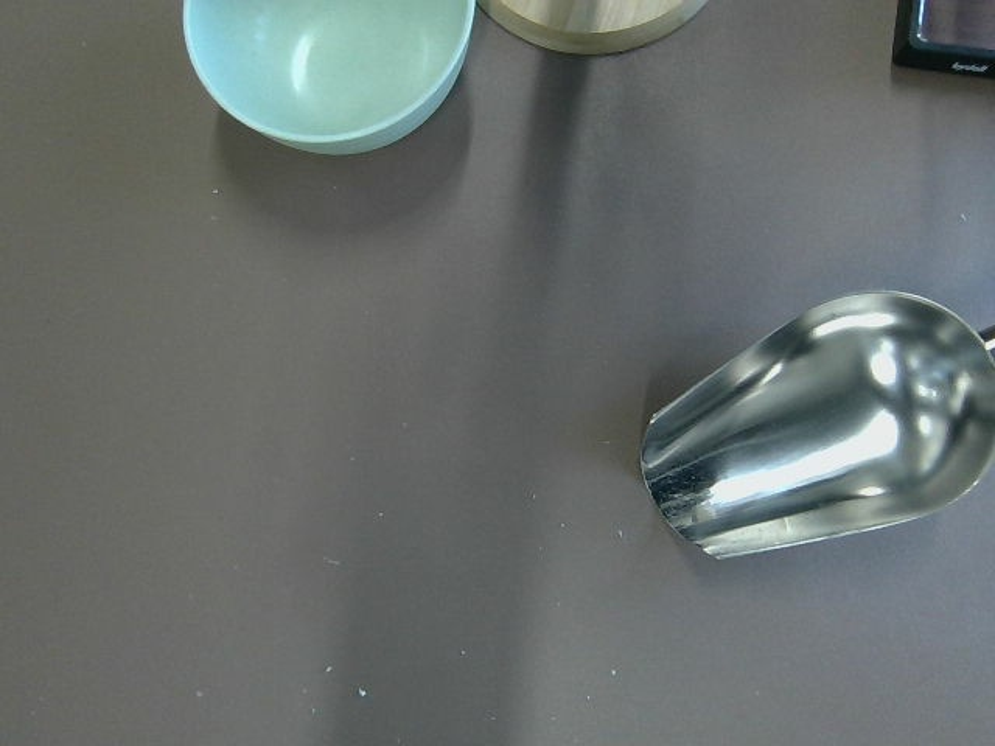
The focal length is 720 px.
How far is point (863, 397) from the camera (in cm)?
32.4
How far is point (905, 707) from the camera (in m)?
0.326
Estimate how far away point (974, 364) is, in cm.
31.1
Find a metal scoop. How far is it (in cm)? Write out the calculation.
Position in the image: (824, 421)
Edges: (801, 316), (845, 536)
Span in the image = sqrt((845 - 801)**2 + (536 - 316)**2) = 224 px
True span ~ 10.3 cm
Distance = focal length * true span / span in the image = 720 * 10.3 / 224 = 33.1 cm
